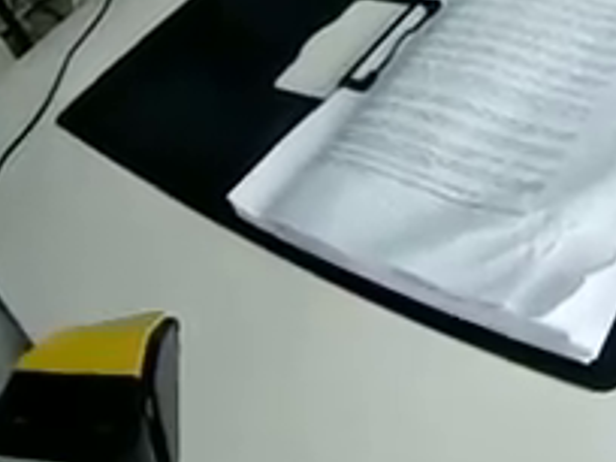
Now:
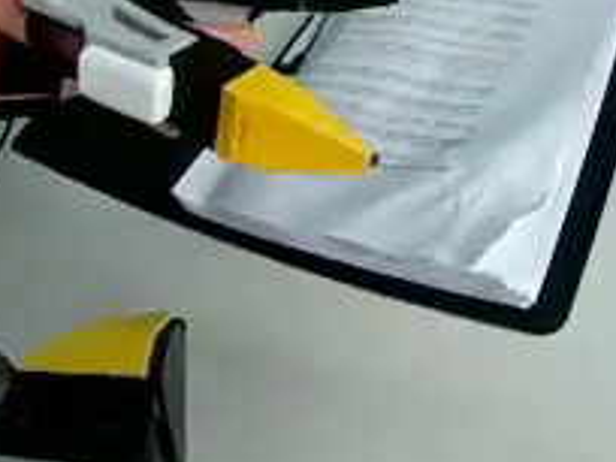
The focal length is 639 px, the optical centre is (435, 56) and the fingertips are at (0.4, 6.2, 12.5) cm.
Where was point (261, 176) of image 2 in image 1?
[325, 194]
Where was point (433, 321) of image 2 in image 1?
[493, 366]
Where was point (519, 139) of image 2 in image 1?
[597, 190]
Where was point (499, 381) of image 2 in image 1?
[557, 436]
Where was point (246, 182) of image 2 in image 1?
[309, 198]
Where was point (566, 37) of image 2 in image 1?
out of view
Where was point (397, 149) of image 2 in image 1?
[470, 185]
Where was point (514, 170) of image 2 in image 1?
[590, 223]
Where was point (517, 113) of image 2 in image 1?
[596, 163]
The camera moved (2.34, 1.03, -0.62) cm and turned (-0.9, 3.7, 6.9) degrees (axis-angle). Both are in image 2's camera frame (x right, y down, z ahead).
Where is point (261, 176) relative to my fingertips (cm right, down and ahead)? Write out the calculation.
Same point in image 1: (325, 194)
Lens distortion: too large to triangulate
Estimated depth ≈ 32.7 cm
Right of the camera ≈ -9.3 cm
Down from the camera ≈ 6.4 cm
From the fingertips = (right, down, depth) − fingertips = (-9.3, 6.4, 32.7) − (0.4, 6.2, 12.5) = (-9.7, 0.2, 20.2) cm
Would the fingertips close on that exact spot? no
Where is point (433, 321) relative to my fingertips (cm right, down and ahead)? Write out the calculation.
Same point in image 1: (493, 366)
Lens distortion: too large to triangulate
Estimated depth ≈ 24.7 cm
Right of the camera ≈ -0.1 cm
Down from the camera ≈ 10.9 cm
From the fingertips = (right, down, depth) − fingertips = (-0.1, 10.9, 24.7) − (0.4, 6.2, 12.5) = (-0.5, 4.7, 12.2) cm
Would the fingertips close on that exact spot? no
